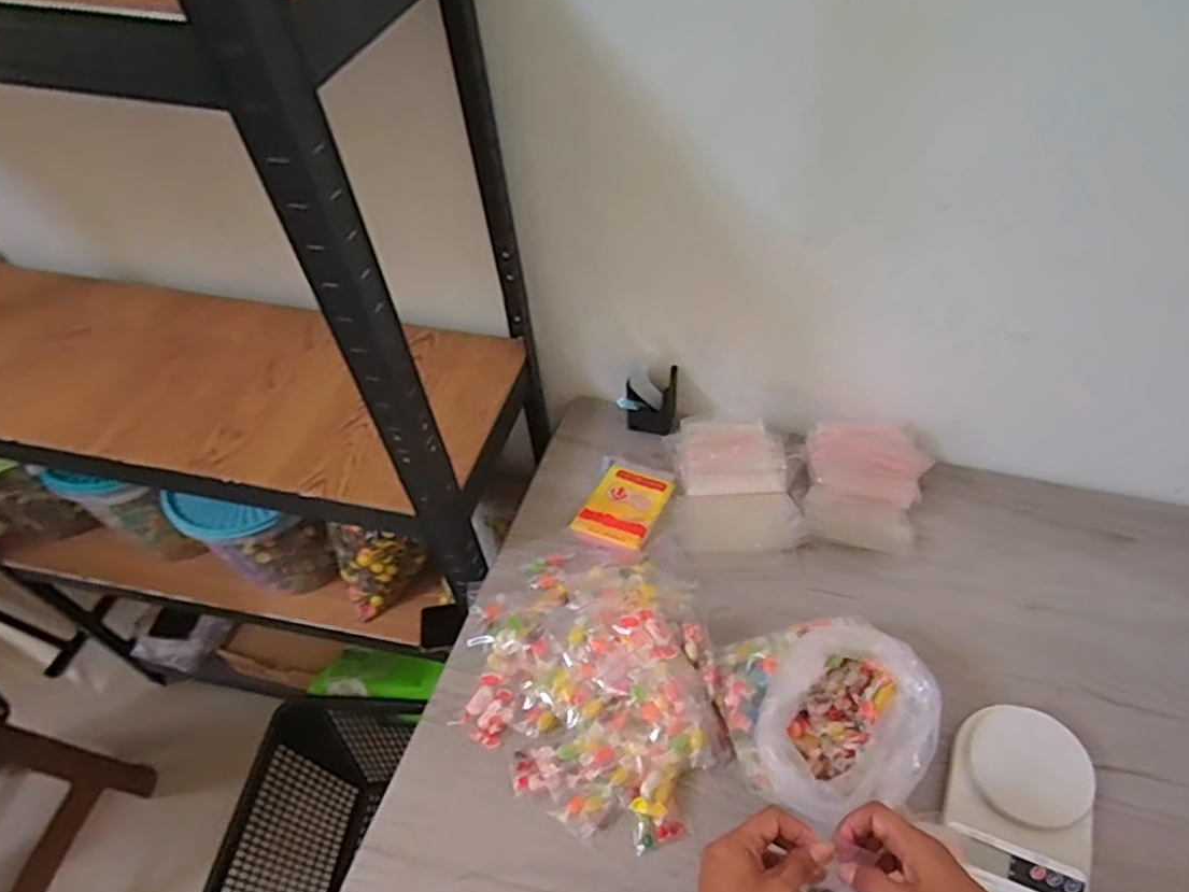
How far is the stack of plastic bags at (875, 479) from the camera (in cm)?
84.3
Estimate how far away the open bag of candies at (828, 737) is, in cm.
65.6
